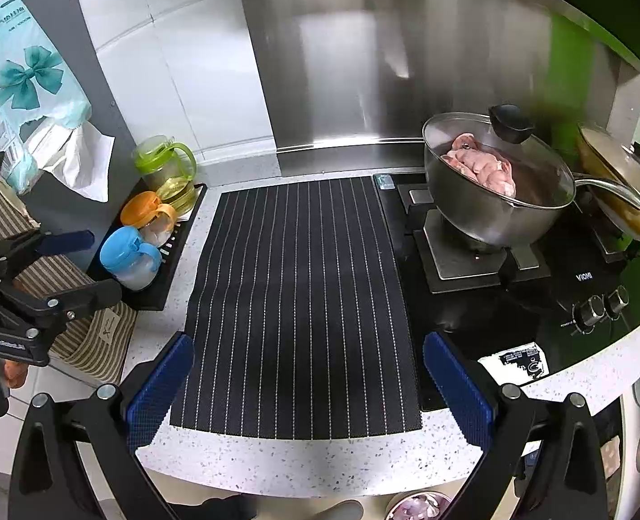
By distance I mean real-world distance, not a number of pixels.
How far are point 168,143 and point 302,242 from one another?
30.2 centimetres

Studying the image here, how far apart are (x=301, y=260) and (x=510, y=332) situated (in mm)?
316

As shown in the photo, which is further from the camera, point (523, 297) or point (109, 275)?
point (109, 275)

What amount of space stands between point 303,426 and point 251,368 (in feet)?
0.31

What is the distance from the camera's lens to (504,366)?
10.55 inches

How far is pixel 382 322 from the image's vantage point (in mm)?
335

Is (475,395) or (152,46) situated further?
(152,46)

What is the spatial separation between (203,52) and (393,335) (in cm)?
51.9

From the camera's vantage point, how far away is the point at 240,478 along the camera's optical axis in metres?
0.23

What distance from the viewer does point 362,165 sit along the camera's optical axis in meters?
0.53

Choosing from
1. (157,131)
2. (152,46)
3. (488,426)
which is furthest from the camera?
(157,131)

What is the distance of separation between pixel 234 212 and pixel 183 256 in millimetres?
126

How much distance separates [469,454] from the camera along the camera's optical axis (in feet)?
0.72

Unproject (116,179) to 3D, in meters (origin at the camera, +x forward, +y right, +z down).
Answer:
(0.404, -0.383, -0.151)

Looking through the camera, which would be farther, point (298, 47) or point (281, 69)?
point (281, 69)

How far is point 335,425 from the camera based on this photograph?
266 mm

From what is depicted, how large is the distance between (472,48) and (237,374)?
0.63 m

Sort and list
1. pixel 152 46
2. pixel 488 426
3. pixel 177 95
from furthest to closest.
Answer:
pixel 177 95
pixel 152 46
pixel 488 426

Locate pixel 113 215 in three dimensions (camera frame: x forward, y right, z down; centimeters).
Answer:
(39.8, -37.4, -8.0)

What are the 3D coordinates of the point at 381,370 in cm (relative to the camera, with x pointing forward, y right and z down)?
(29.9, 7.2, 12.8)

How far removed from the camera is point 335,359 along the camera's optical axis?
0.31m

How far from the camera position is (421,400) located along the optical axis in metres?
0.27

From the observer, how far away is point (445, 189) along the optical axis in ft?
0.96
